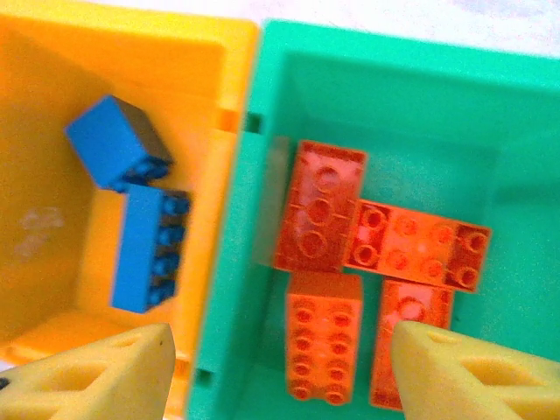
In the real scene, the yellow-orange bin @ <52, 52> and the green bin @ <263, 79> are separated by 11 cm, point to point.
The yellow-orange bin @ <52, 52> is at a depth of 16 cm.
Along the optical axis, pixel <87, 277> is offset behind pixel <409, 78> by 9 cm.
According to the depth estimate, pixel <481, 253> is 15 cm from the camera.
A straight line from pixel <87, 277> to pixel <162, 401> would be 15 cm long.
